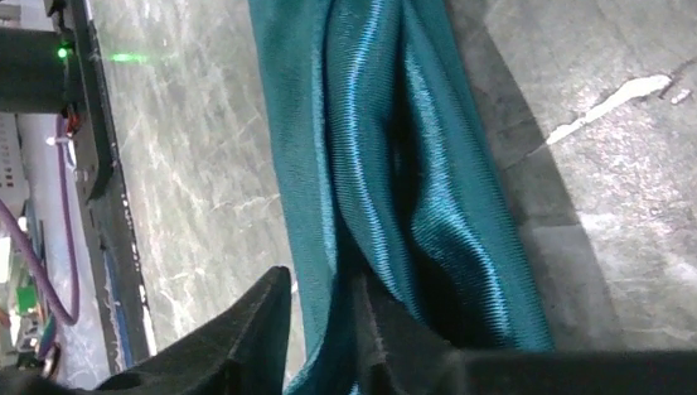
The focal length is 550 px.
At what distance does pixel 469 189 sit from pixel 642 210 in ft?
0.105

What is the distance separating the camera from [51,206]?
613 millimetres

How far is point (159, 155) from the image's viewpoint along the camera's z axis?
30.4 centimetres

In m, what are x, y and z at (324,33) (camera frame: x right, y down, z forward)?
(-0.006, -0.043, 0.143)

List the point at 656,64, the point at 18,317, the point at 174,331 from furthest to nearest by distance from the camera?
1. the point at 18,317
2. the point at 174,331
3. the point at 656,64

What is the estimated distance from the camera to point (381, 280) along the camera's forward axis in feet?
0.419

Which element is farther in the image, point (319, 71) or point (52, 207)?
point (52, 207)

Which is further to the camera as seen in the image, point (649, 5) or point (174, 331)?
point (174, 331)

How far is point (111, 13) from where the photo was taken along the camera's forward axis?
36.4 centimetres

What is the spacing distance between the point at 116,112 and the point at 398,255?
12.12 inches

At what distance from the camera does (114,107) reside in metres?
0.374

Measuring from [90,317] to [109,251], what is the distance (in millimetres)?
104

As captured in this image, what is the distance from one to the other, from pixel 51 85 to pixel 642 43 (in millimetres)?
409

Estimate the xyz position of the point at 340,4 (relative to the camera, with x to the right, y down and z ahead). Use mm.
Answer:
(-2, -48, 136)

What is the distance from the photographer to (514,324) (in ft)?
0.348

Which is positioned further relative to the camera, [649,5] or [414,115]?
[414,115]

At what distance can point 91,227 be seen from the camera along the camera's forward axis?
0.437 meters

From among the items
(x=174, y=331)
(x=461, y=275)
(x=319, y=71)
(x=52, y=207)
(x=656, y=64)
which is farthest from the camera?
(x=52, y=207)

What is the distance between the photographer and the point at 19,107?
15.74 inches

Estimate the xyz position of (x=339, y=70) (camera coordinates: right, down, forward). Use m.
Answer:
(-0.002, -0.031, 0.132)

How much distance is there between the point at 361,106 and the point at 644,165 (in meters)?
0.059

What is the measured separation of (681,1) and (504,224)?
0.049 m

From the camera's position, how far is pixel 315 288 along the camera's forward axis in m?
0.160
